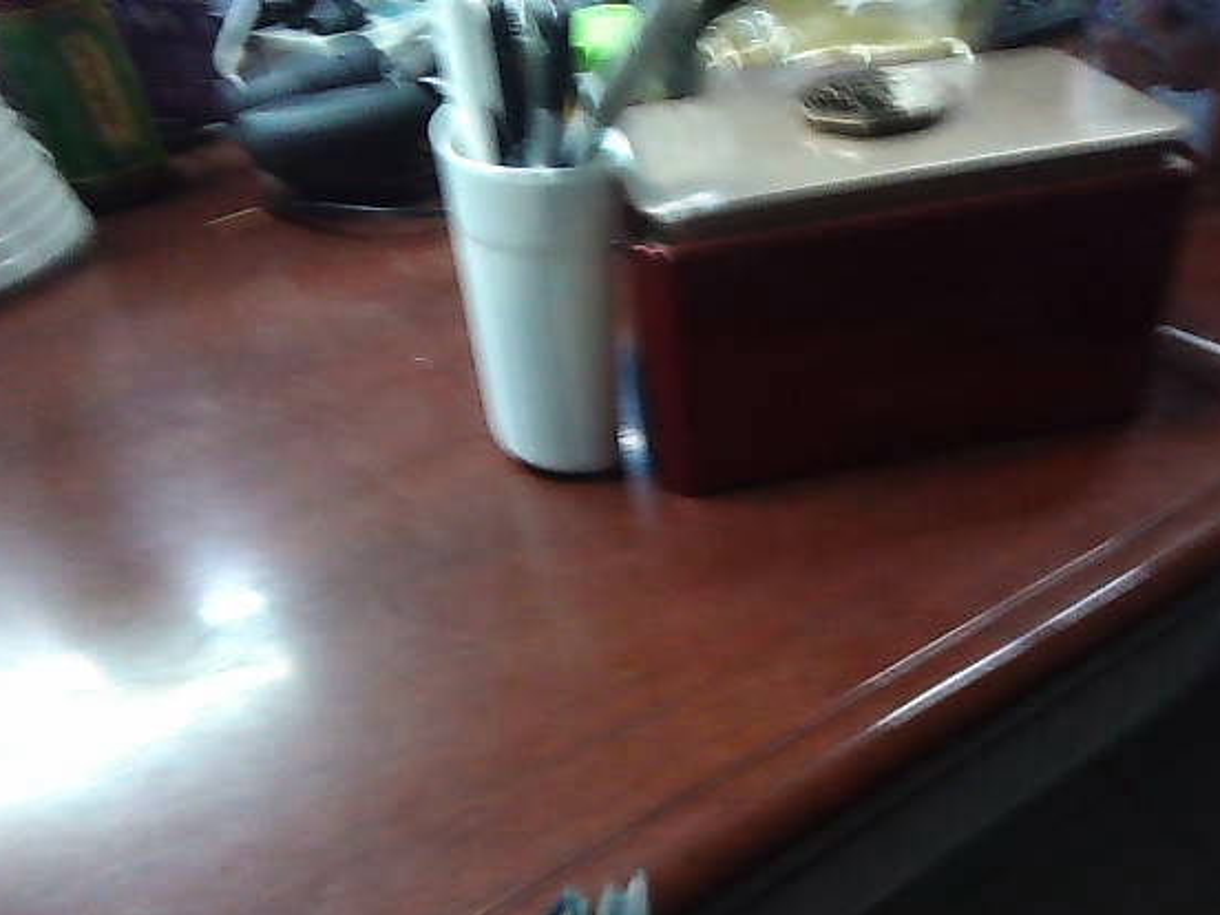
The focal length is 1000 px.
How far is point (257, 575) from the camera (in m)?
0.301
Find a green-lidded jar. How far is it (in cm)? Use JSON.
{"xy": [71, 71], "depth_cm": 52.1}
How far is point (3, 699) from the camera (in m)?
0.269
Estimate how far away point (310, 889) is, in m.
0.216
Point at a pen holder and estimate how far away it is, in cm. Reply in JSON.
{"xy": [533, 226], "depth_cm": 26.7}
